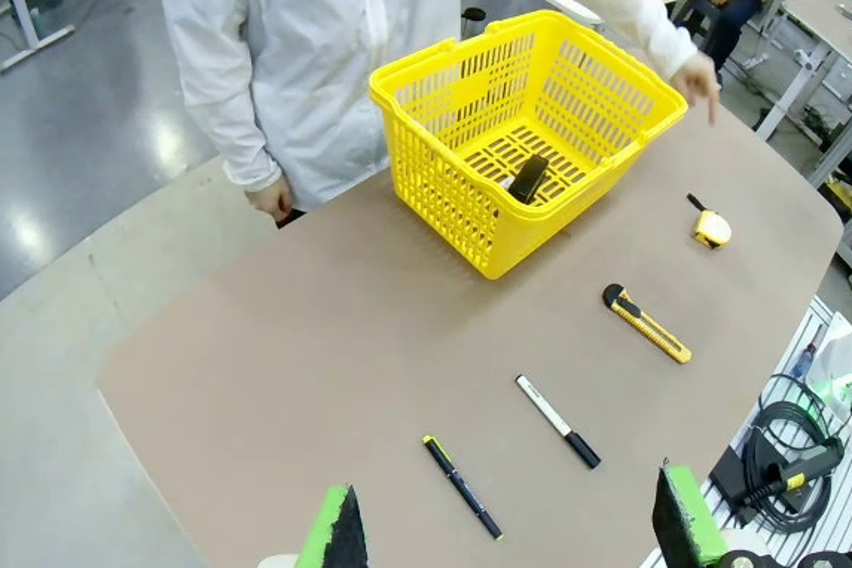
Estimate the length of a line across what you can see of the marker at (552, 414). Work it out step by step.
Actual size ≈ 13.7 cm
Opposite edges: (518, 376), (597, 465)
Size in the image = sqrt((597 - 518)^2 + (465 - 376)^2) = 119 px
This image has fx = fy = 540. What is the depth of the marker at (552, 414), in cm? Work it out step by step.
Distance from the camera = focal length * actual size / size in the image = 540 * 13.7 / 119 = 62.2 cm
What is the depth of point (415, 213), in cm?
70.2
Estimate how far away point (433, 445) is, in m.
0.562
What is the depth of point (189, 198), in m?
1.715
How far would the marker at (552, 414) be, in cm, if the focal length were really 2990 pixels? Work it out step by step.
Distance from the camera = focal length * actual size / size in the image = 2990 * 13.7 / 119 = 344.2 cm
